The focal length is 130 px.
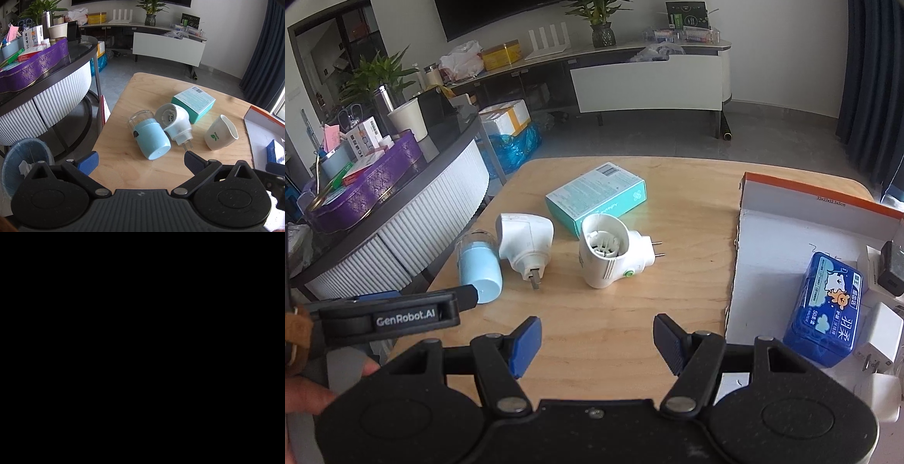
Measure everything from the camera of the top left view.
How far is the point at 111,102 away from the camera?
0.871 meters

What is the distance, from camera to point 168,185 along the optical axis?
178 mm

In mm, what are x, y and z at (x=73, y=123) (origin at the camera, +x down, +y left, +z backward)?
(11, 399, -701)

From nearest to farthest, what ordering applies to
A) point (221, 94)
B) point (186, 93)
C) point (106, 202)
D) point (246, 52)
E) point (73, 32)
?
1. point (106, 202)
2. point (186, 93)
3. point (221, 94)
4. point (73, 32)
5. point (246, 52)

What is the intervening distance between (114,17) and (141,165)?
1.567 meters

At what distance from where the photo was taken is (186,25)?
1.055 m

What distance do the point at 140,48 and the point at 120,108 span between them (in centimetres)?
94.3

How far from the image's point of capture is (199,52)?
92.4 cm

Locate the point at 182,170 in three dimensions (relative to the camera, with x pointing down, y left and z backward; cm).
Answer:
(7.6, -6.5, -19.7)

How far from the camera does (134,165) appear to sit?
19.7 cm

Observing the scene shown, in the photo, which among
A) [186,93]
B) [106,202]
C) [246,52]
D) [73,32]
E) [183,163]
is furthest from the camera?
[246,52]

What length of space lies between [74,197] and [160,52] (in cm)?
115.7

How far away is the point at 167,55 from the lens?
101.7cm

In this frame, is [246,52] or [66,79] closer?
[66,79]

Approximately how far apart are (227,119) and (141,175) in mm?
181

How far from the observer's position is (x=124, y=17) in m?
1.113

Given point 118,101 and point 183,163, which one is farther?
point 118,101

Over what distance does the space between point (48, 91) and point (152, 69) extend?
110.1cm

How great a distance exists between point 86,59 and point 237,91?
155.3 cm

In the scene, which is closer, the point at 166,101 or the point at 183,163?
the point at 183,163

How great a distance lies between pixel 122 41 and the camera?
3.866ft

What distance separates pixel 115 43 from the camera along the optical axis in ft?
3.908

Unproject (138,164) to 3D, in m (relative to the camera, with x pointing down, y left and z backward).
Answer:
(0.065, 0.006, -0.198)
